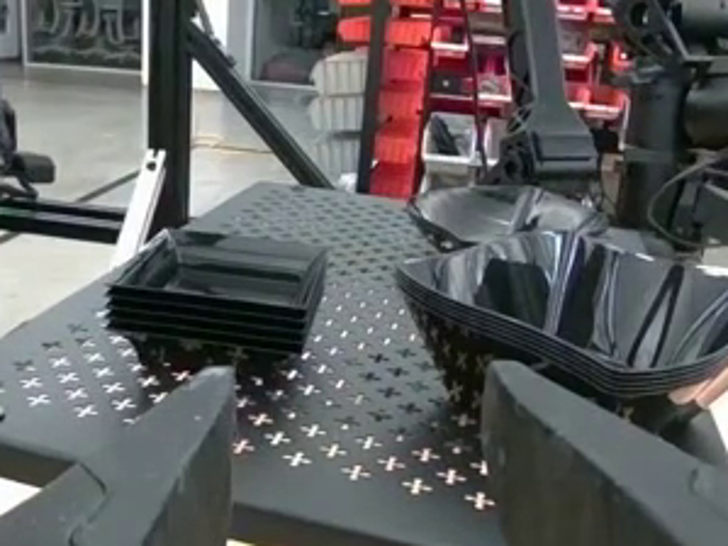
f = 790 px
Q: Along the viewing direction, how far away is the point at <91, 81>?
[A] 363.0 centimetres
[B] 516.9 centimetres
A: [B] 516.9 centimetres
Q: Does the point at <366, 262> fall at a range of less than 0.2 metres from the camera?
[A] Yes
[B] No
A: [B] No
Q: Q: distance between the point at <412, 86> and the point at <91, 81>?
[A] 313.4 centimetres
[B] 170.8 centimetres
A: [A] 313.4 centimetres
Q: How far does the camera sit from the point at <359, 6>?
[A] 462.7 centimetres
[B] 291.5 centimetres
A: [B] 291.5 centimetres
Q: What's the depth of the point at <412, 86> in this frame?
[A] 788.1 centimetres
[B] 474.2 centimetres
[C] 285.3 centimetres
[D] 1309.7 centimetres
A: [C] 285.3 centimetres
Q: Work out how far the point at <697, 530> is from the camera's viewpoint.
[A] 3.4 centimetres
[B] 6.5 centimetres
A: [B] 6.5 centimetres
